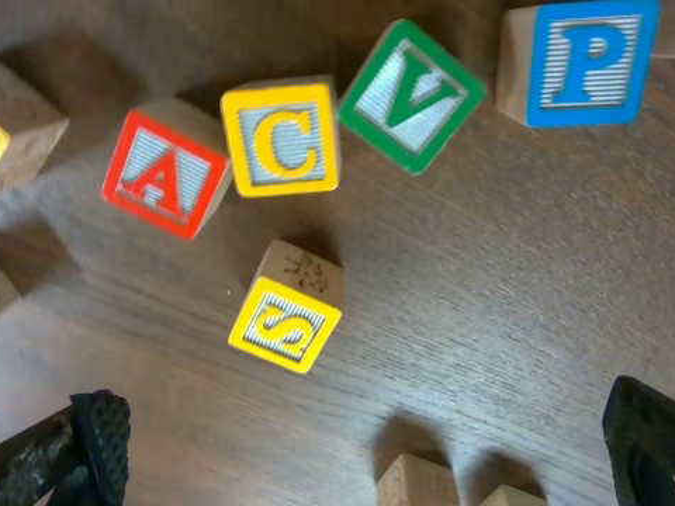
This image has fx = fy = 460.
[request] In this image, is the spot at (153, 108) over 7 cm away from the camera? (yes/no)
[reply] Yes.
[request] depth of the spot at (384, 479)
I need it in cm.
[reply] 22.7 cm.
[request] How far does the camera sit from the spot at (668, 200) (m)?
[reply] 0.162 m.
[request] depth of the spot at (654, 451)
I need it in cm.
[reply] 7.1 cm.
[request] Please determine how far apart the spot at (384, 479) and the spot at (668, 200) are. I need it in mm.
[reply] 178 mm.
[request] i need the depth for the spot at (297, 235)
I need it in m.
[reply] 0.175 m.
